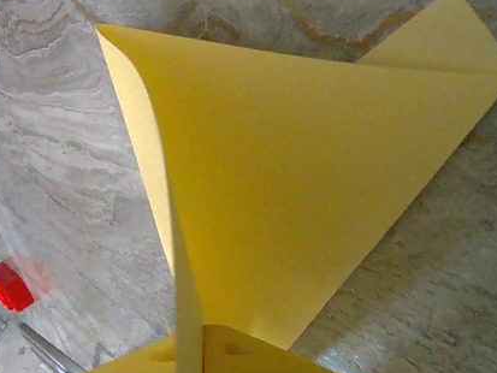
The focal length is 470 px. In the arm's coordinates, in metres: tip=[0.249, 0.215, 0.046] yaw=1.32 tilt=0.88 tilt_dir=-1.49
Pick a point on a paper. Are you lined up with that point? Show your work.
Paper: at (285, 160)
Going straight down, the gripper lands at: (279, 286)
Offset right in the picture ≈ -0.003 m
Offset up in the picture ≈ 0.033 m
Picture right, in the arm's axes = (cos(yaw), sin(yaw)) = (cos(1.32), sin(1.32)) = (0.248, 0.969)
Picture up, in the arm's axes = (-sin(yaw), cos(yaw)) = (-0.969, 0.248)
Move = offset right * picture right + offset up * picture up = -0.003 * (0.248, 0.969) + 0.033 * (-0.969, 0.248) = (-0.033, 0.005) m
Target = tip + move = (0.249, 0.215) + (-0.033, 0.005) = (0.216, 0.220) m
Distance to move = sqrt((-0.033)^2 + 0.005^2) = 0.033 m
Lined up (within 0.02 m)? 0.033 >= 0.02, so no
